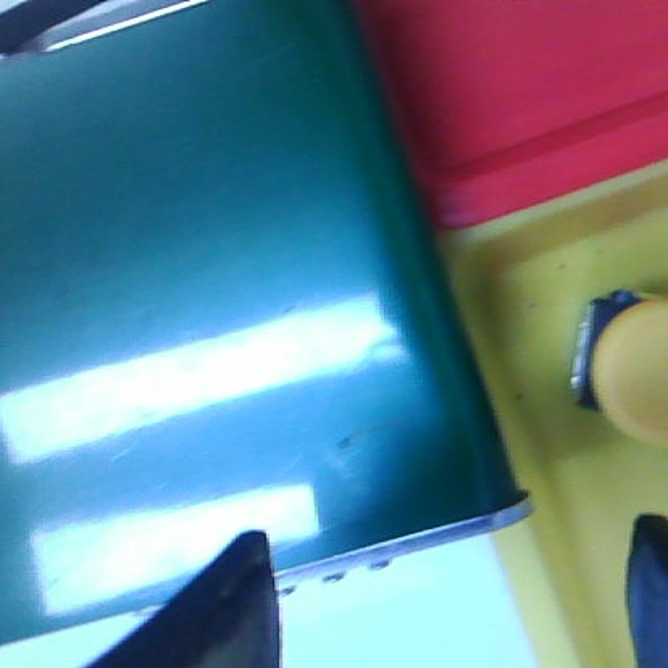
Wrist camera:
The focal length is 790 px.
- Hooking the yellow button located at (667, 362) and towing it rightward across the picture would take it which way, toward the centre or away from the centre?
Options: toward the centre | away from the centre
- away from the centre
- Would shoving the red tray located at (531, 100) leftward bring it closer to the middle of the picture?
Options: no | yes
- yes
